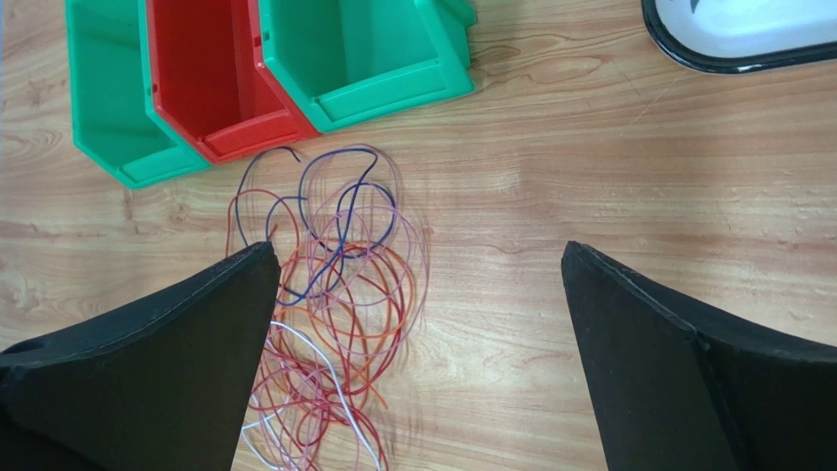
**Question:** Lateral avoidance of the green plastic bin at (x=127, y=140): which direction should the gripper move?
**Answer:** Right

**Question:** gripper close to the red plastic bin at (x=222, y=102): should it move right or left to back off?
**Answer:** Right

